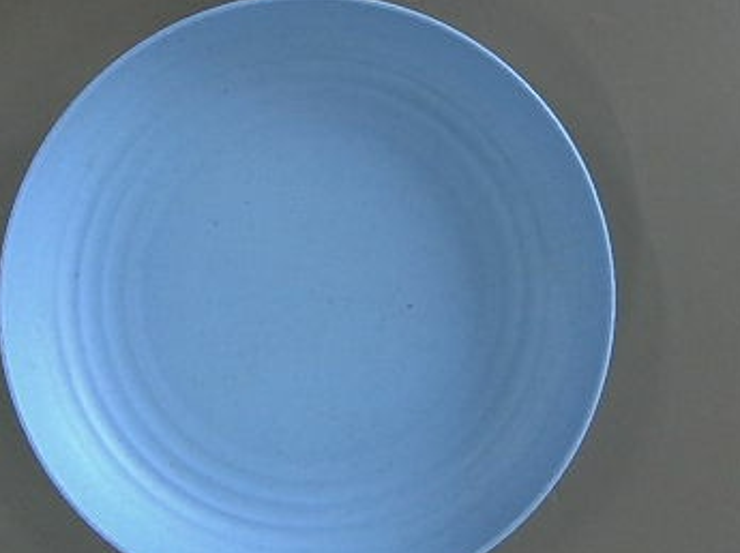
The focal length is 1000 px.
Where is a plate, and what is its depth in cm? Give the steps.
Location: (307, 273)
Edges: (1, 302), (612, 302)
Span in pixels = 612 - 1 = 611 px
Physical span: about 22.8 cm
Depth = focal length * physical span / span in pixels = 1000 * 22.8 / 611 = 37.3 cm
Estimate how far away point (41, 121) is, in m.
0.397
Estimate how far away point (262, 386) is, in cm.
38.7
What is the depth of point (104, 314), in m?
0.382
